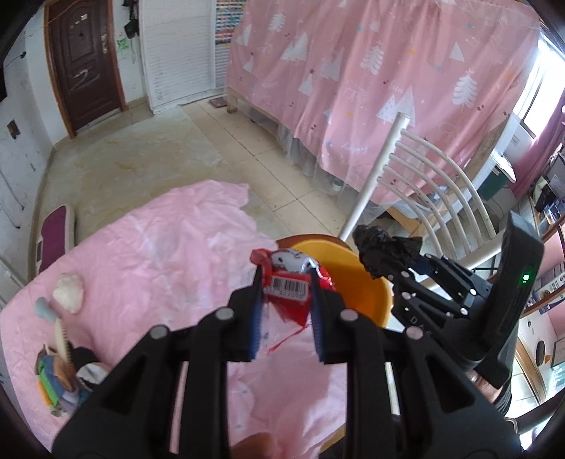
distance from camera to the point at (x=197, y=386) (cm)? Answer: The point at (x=197, y=386) sits about 4.3 centimetres away.
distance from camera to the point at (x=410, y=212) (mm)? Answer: Looks like 944 millimetres.
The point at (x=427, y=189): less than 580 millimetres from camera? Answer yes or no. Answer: No.
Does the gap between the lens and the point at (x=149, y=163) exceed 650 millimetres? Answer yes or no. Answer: Yes.
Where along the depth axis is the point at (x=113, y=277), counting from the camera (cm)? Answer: 20.1 centimetres from the camera.
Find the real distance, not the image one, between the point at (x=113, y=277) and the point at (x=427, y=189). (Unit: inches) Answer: Looks like 44.3 inches.
